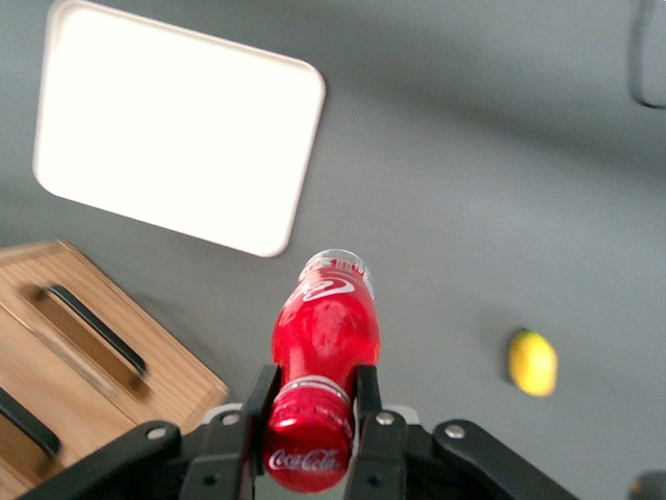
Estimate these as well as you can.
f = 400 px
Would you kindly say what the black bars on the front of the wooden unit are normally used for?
Pulling the drawers open
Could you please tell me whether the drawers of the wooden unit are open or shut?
Shut
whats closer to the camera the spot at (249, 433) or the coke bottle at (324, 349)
the spot at (249, 433)
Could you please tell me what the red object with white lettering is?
A Coca-Cola bottle
